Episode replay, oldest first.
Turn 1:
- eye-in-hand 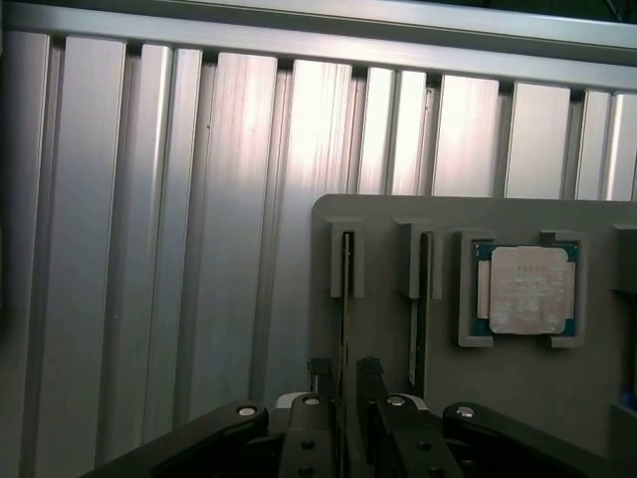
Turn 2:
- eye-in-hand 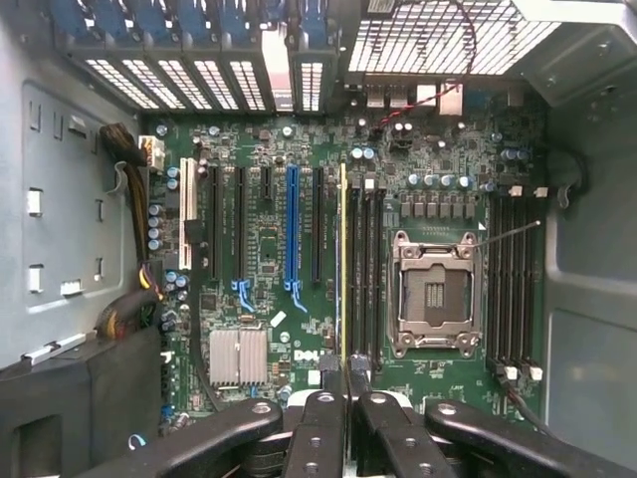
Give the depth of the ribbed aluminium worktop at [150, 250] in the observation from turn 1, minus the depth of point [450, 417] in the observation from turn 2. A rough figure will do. 0.11 meters.
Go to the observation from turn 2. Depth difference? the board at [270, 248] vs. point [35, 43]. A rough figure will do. 0.12 meters.
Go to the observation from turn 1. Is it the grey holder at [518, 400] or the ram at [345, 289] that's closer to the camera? The ram.
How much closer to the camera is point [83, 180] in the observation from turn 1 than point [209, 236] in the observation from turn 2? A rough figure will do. 0.10 meters.
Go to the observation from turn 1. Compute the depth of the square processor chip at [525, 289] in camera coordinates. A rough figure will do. 0.19 meters.
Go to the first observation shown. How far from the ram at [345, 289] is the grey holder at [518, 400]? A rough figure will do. 0.12 meters.
